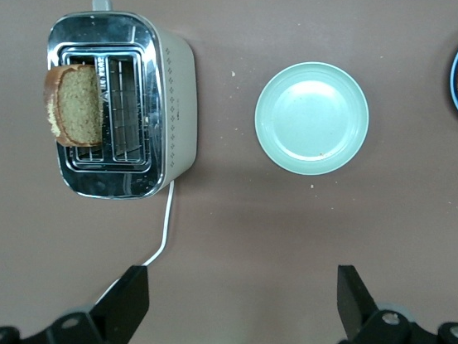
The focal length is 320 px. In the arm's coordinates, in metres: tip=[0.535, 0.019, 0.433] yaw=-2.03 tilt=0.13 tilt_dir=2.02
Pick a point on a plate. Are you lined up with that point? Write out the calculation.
Plate: at (312, 109)
Going straight down, the gripper lands at: (277, 139)
Error right in the image: about 0.063 m
Error up in the image: about 0.055 m
Image right, in the arm's axes = (cos(yaw), sin(yaw)) = (cos(-2.03), sin(-2.03)) = (-0.443, -0.896)
Image up, in the arm's axes = (-sin(yaw), cos(yaw)) = (0.896, -0.443)
Move = error right * image right + error up * image up = 0.063 * (-0.443, -0.896) + 0.055 * (0.896, -0.443) = (0.021, -0.081) m
Target = tip + move = (0.535, 0.019) + (0.021, -0.081) = (0.556, -0.062) m
Distance to move = sqrt(0.021^2 + (-0.081)^2) = 0.084 m
Lined up (within 0.02 m)? 0.084 >= 0.02, so no
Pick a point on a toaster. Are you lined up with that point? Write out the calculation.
Toaster: at (142, 63)
Going straight down, the gripper lands at: (277, 139)
Error right in the image: about -0.164 m
Error up in the image: about 0.127 m
Image right, in the arm's axes = (cos(yaw), sin(yaw)) = (cos(-2.03), sin(-2.03)) = (-0.443, -0.896)
Image up, in the arm's axes = (-sin(yaw), cos(yaw)) = (0.896, -0.443)
Move = error right * image right + error up * image up = -0.164 * (-0.443, -0.896) + 0.127 * (0.896, -0.443) = (0.186, 0.091) m
Target = tip + move = (0.535, 0.019) + (0.186, 0.091) = (0.721, 0.110) m
Distance to move = sqrt(0.186^2 + 0.091^2) = 0.207 m
Lined up (within 0.02 m)? 0.207 >= 0.02, so no
